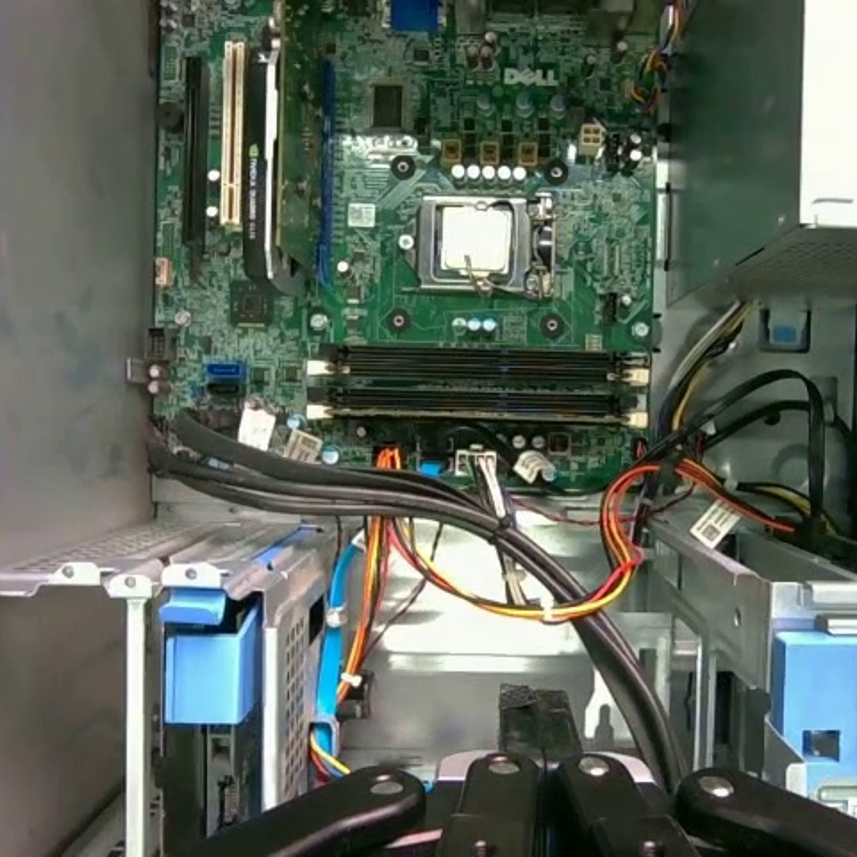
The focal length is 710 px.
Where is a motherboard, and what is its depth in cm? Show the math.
Location: (407, 186)
Edge pixels: (157, 231), (655, 246)
Size in the image = sqrt((655 - 157)^2 + (246 - 231)^2) = 498 px
Physical size: about 24.4 cm
Depth = focal length * physical size / size in the image = 710 * 24.4 / 498 = 34.8 cm
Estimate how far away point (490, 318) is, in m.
0.34
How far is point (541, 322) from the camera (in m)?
0.35
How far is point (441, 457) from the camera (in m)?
0.33
